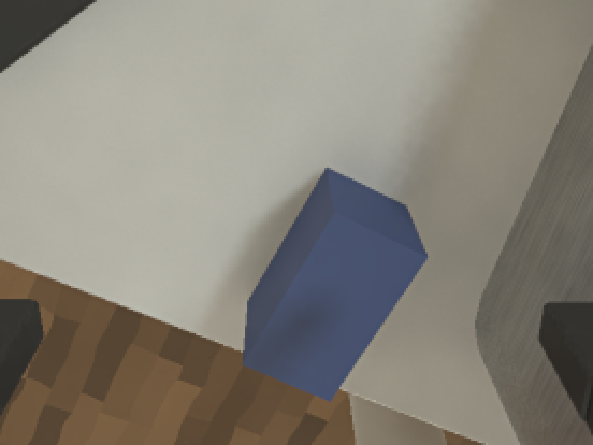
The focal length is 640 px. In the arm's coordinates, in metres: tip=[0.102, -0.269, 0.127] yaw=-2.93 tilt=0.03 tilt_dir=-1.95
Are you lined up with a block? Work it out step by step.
Block: at (331, 284)
Where the gripper would land: (286, 147)
Gap right in the image ≈ 0.012 m
Gap up in the image ≈ -0.027 m
Image right, in the arm's axes = (cos(yaw), sin(yaw)) = (cos(-2.93), sin(-2.93)) = (-0.978, -0.210)
Image up, in the arm's axes = (-sin(yaw), cos(yaw)) = (0.210, -0.978)
Move = gap right × image right + gap up × image up = 0.012 × (-0.978, -0.210) + (-0.027) × (0.210, -0.978) = (-0.017, 0.024) m
Target = tip + move = (0.102, -0.269) + (-0.017, 0.024) = (0.085, -0.245) m
Length of the move = √((-0.017)² + 0.024²) = 0.029 m
Lined up (within 0.02 m)? 0.029 ≥ 0.02, so no
